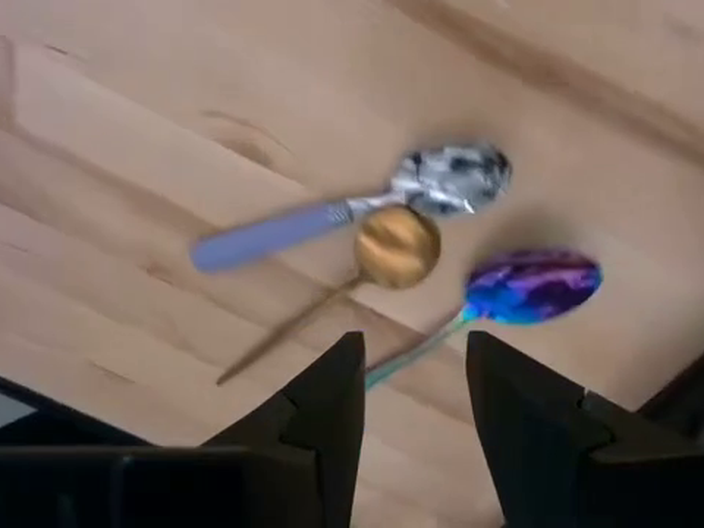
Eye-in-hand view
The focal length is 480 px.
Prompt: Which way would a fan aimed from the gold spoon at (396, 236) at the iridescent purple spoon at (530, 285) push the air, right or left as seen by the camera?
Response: Right.

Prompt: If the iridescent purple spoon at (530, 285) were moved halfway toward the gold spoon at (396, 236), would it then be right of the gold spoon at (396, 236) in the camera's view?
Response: Yes.

